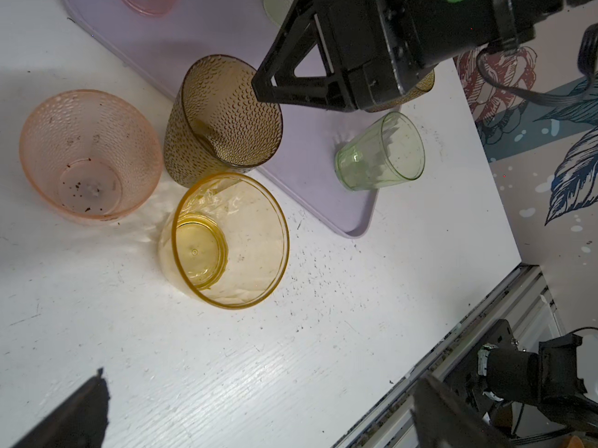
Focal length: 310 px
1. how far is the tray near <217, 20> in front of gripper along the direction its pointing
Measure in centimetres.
33 cm ahead.
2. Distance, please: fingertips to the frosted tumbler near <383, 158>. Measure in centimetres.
The gap is 28 cm.
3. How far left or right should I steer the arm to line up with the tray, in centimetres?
Should be 4 cm to the left.
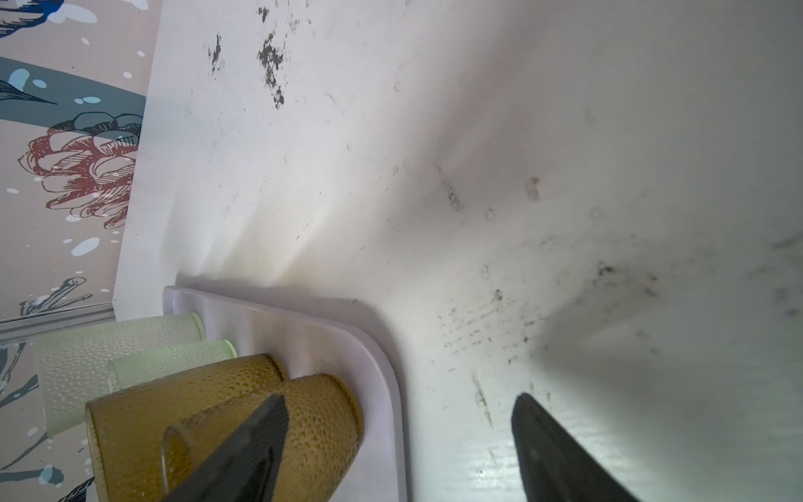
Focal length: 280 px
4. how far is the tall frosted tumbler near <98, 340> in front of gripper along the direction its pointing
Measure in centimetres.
11 cm ahead.
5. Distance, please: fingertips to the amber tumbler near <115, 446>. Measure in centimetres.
The gap is 13 cm.
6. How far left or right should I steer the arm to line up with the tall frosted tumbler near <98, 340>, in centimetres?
Should be 25 cm to the left.
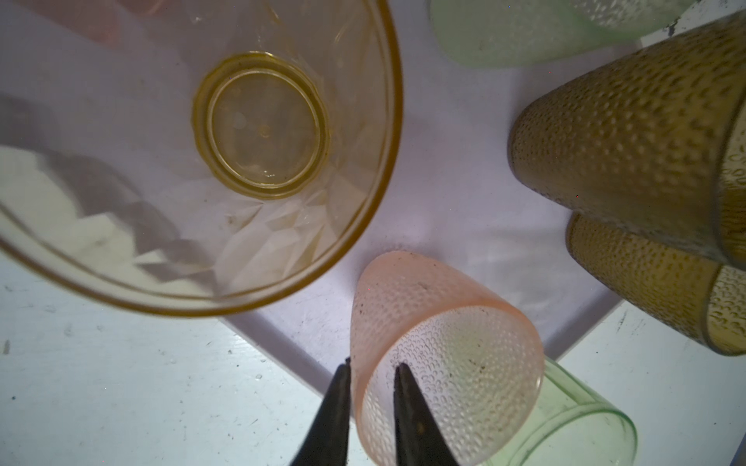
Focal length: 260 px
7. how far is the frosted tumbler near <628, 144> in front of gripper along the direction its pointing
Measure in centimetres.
3 cm ahead.
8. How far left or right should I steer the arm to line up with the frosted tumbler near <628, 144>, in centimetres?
Should be 9 cm to the right.
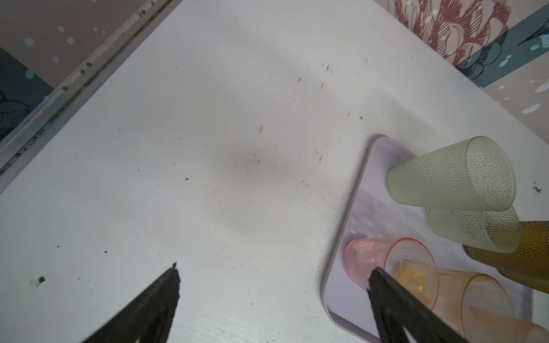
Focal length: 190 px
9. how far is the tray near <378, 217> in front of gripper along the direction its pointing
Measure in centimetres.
17 cm ahead.
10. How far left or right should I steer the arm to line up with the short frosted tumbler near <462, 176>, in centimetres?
Should be 21 cm to the right.
